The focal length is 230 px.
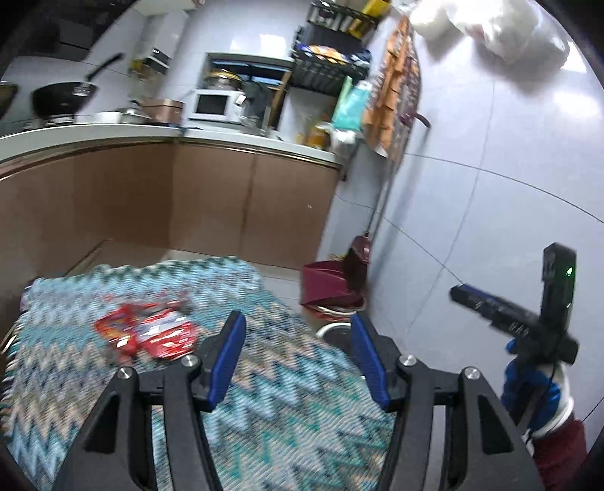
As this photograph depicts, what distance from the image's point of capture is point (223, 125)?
1.453 meters

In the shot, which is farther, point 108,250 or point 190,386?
point 108,250

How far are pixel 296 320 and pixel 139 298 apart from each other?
33.1cm

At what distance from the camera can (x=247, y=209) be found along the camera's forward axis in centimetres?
124.2

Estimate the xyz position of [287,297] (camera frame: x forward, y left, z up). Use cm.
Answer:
(130.4, 6.9, -24.4)

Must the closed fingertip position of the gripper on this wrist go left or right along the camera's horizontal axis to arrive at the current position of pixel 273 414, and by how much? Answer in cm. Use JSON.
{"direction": "left", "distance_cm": 3.5}

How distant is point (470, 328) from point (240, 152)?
3.975ft

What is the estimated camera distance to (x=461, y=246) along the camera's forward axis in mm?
522

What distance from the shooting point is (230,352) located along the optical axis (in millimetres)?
92

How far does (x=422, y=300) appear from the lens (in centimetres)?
65.0

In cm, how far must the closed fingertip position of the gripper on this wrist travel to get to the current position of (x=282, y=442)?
23.2

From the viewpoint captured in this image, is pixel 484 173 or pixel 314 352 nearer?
pixel 314 352

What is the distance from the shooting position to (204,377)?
71mm

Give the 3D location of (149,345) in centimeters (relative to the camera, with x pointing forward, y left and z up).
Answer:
(28.0, 22.8, -13.8)

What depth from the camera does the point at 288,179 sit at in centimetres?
118.9

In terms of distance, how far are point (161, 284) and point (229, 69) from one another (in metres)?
1.933

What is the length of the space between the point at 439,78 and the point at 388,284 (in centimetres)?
86.2

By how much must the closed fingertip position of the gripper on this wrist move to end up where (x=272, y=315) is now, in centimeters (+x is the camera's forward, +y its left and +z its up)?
(32.4, 5.3, -8.9)

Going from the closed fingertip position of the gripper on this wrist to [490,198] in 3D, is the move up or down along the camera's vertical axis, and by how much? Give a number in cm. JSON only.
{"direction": "up", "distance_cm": 17.5}

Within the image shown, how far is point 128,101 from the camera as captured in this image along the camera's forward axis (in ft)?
3.024

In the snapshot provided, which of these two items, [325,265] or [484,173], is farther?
[325,265]

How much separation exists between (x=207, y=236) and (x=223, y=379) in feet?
4.339

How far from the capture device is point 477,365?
1.253 feet

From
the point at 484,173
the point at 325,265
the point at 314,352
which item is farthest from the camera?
the point at 325,265

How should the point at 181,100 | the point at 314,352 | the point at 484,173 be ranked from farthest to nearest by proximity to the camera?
1. the point at 181,100
2. the point at 484,173
3. the point at 314,352

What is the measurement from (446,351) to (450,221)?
1.217 feet

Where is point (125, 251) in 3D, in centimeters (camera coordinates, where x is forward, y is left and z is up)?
(75.0, 70.4, 1.3)
